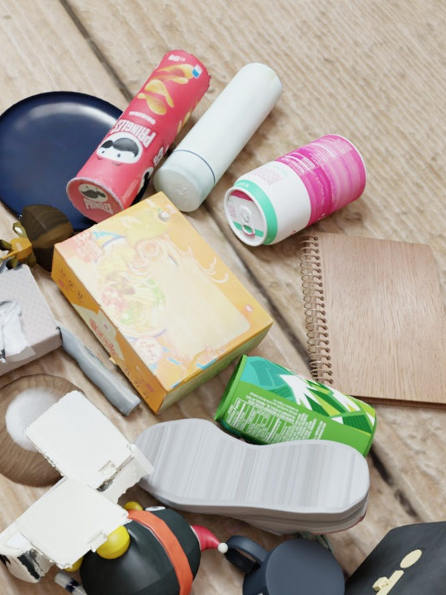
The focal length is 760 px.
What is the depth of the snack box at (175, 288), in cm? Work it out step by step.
Edges: (102, 221), (216, 374)
Real span parallel to the image plane: about 20.2 cm
Span in the image = sqrt((216 - 102)^2 + (374 - 221)^2) = 191 px
Distance = focal length * real span / span in the image = 760 * 20.2 / 191 = 80.4 cm
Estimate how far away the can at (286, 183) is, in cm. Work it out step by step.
Edges: (229, 224), (362, 158)
Real span parallel to the image plane: about 17.8 cm
Span in the image = sqrt((362 - 229)^2 + (224 - 158)^2) = 148 px
Distance = focal length * real span / span in the image = 760 * 17.8 / 148 = 91.4 cm
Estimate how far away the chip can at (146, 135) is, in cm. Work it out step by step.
Edges: (200, 61), (83, 215)
Real span parallel to the image plane: about 22.6 cm
Span in the image = sqrt((200 - 83)^2 + (215 - 61)^2) = 193 px
Distance = focal length * real span / span in the image = 760 * 22.6 / 193 = 89.0 cm
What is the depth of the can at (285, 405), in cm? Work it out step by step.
Edges: (226, 387), (370, 449)
Real span parallel to the image plane: about 15.7 cm
Span in the image = sqrt((370 - 226)^2 + (449 - 387)^2) = 157 px
Distance = focal length * real span / span in the image = 760 * 15.7 / 157 = 76.0 cm
